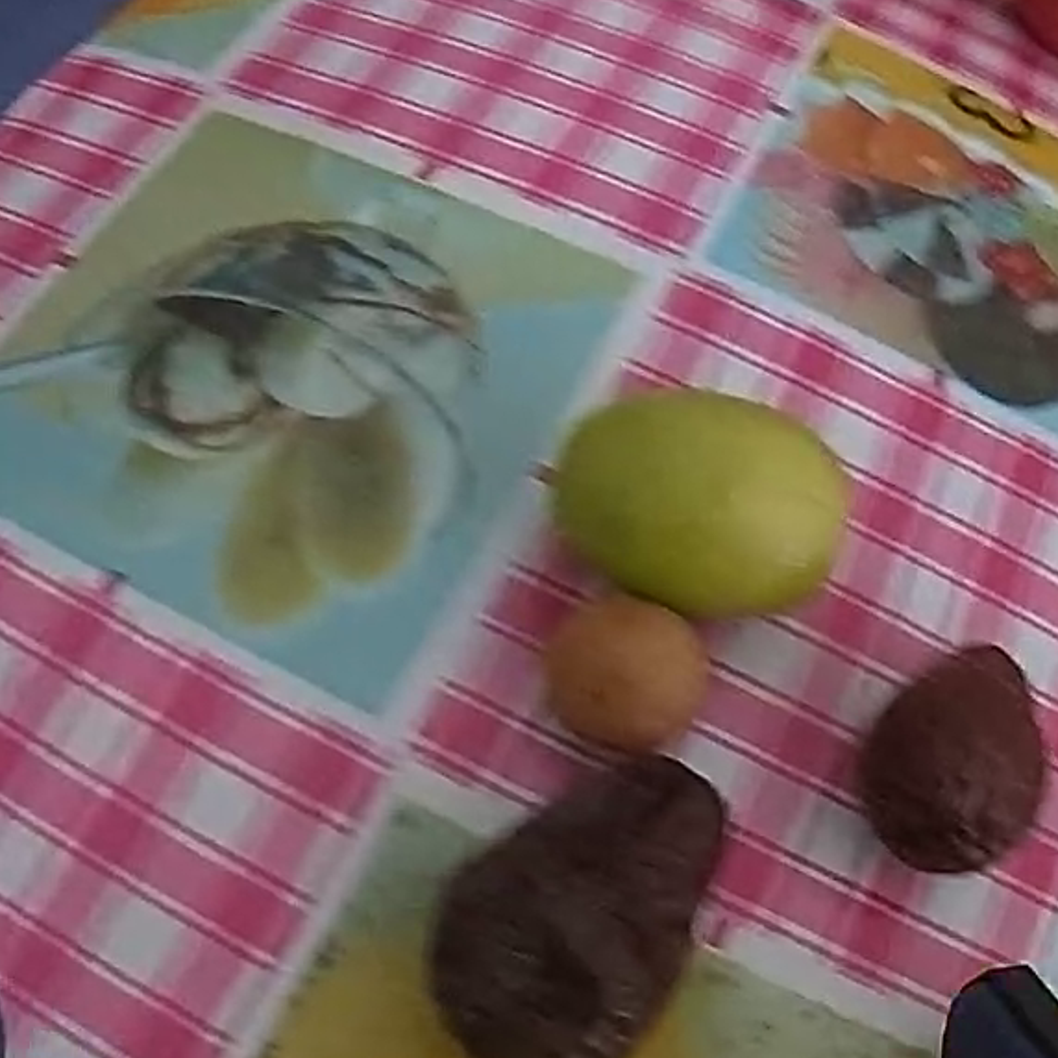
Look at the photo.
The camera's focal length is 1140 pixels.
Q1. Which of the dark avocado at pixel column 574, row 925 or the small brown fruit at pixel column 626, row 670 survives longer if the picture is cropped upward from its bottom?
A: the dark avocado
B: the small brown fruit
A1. B: the small brown fruit

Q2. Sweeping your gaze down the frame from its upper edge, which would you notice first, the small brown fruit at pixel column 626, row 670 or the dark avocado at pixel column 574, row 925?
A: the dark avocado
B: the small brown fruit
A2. B: the small brown fruit

